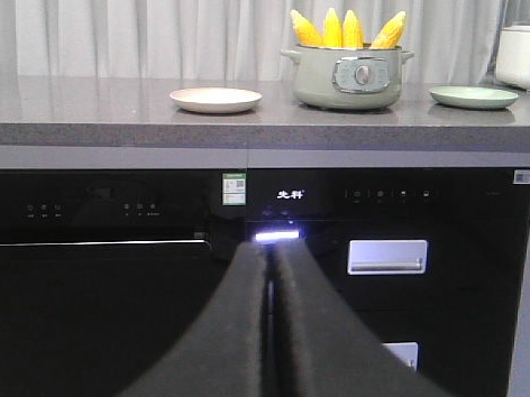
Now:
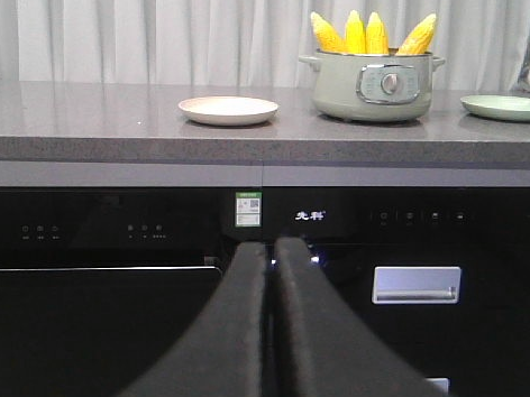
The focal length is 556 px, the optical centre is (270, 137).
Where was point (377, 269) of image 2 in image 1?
[352, 243]
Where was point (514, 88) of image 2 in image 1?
[483, 80]
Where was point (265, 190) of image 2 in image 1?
[250, 171]
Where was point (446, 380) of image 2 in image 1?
[415, 344]
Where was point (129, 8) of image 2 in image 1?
[121, 6]
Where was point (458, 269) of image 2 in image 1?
[425, 242]
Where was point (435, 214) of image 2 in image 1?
[403, 192]
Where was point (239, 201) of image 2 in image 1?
[226, 181]
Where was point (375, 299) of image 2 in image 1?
[350, 270]
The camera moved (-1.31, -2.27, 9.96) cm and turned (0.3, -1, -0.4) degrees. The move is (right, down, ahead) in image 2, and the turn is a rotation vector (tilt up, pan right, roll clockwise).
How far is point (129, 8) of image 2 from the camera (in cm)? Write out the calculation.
Same point in image 1: (121, 6)
Lens distortion: small
Corrected for the turn = (121, 6) rotated by (-0.3, 1, 0.4) degrees = (132, 9)
Parallax in x = 132 - 129 = 3 px, too small to triangulate
Depth ~ 147.2 cm
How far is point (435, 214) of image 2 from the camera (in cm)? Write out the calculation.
Same point in image 1: (403, 192)
Lens distortion: small
Corrected for the turn = (403, 192) rotated by (-0.3, 1, 0.4) degrees = (413, 196)
Parallax in x = 413 - 435 = -22 px
Pixels from centre = 413 - 270 = 143 px
Depth = (focal length * move right - pixels from centre * move ahead) / parallax = (556 * (-1.31) - 143 * 9.96) / (-22) = (-728.36 - 1424.28) / (-22) = -2152.64 / (-22) = 97.8 cm
